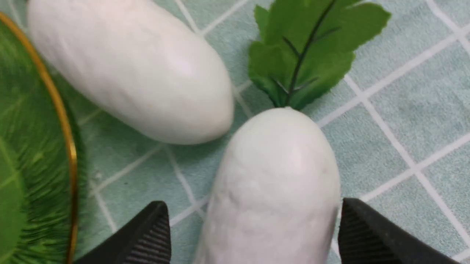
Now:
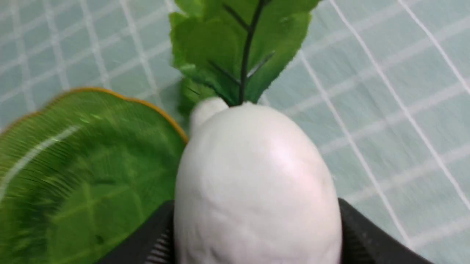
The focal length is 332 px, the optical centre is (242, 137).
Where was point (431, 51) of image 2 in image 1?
out of view
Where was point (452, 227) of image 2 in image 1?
[411, 67]
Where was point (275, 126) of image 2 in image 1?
moved
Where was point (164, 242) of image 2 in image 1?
on the gripper
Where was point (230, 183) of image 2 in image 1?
moved
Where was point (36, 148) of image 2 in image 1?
out of view
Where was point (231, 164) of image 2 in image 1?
moved
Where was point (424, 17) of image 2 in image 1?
out of view
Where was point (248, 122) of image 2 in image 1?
moved
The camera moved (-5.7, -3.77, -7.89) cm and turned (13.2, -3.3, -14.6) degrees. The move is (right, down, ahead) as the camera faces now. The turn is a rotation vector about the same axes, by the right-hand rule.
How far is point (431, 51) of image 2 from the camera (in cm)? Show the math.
Match in image 1: out of view, so can't triangulate
Estimated depth ≈ 27.7 cm
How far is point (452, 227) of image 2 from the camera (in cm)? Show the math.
Match in image 1: (411, 67)
Lens distortion: small
With the camera's turn undone = (411, 67) rotated by (-13.2, 3.3, 14.6) degrees = (437, 191)
Shift in y = 191 - 227 = -36 px
Pixels from centre = 191 - 137 = 54 px
Depth = (focal length * move down - pixels from centre * move ahead) / shift = (332 * (-3.77) - 54 * (-7.89)) / (-36) = (-1251.64 - (-426.06)) / (-36) = -825.58 / (-36) = 22.9 cm
